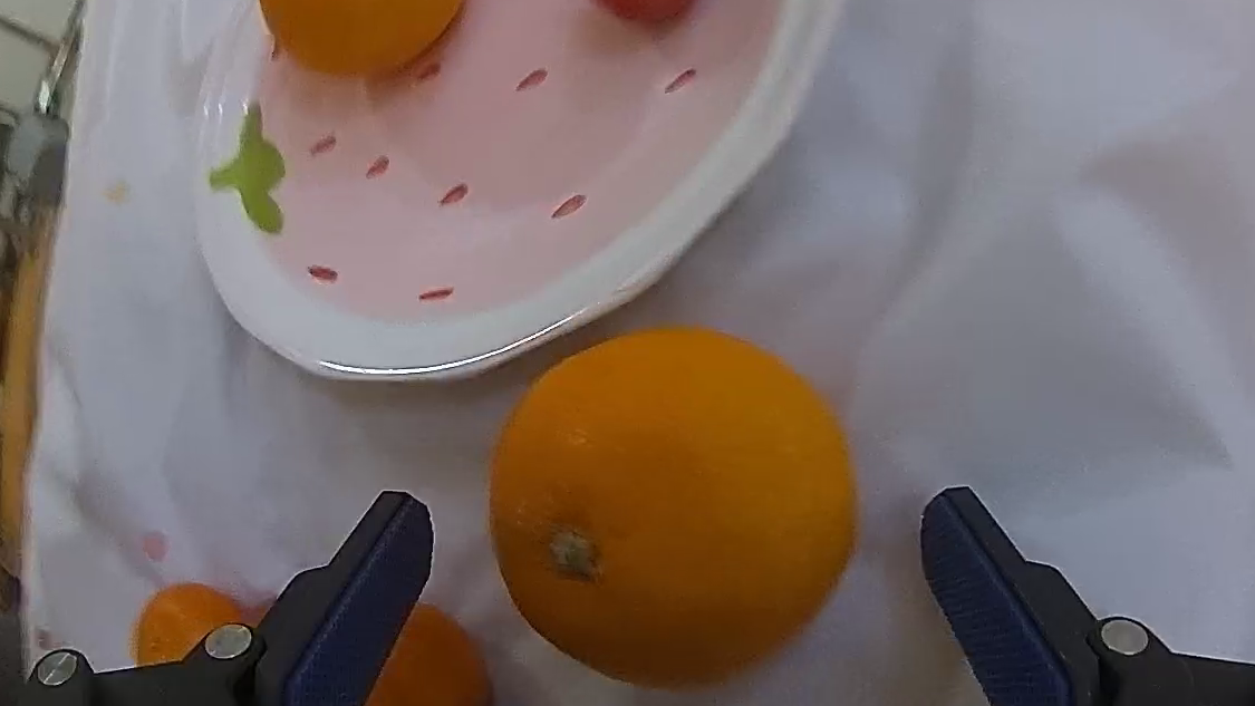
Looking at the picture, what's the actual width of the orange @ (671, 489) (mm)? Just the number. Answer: 56
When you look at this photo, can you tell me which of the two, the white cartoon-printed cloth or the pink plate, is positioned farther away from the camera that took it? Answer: pink plate
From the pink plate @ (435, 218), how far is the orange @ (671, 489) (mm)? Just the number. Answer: 110
